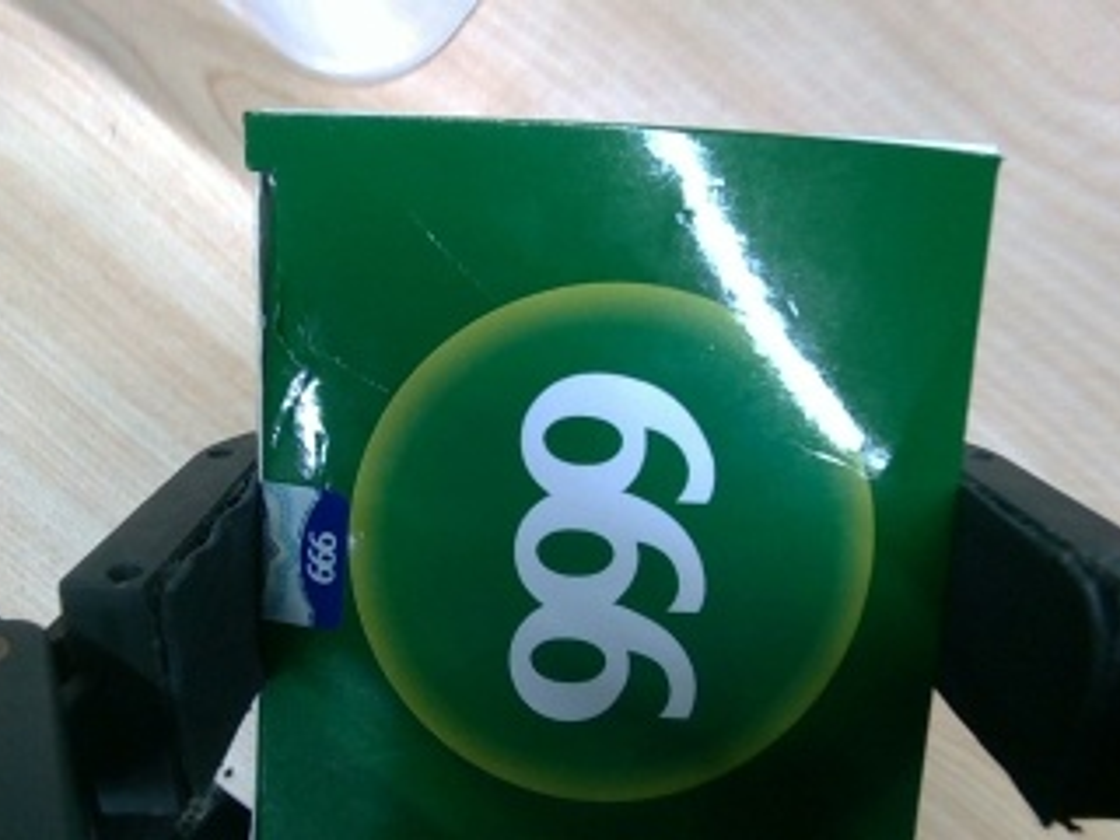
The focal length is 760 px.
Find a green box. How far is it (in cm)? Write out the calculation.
Pixel: (617, 341)
Endpoints: (264, 473), (949, 500)
Apparent size = √((949 - 264)² + (500 - 473)²) = 686 px
Physical size ≈ 7.2 cm
Distance = focal length · physical size / apparent size = 760 · 7.2 / 686 = 8.0 cm
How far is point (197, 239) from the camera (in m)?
0.18
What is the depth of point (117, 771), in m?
0.07
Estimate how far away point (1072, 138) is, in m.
0.18
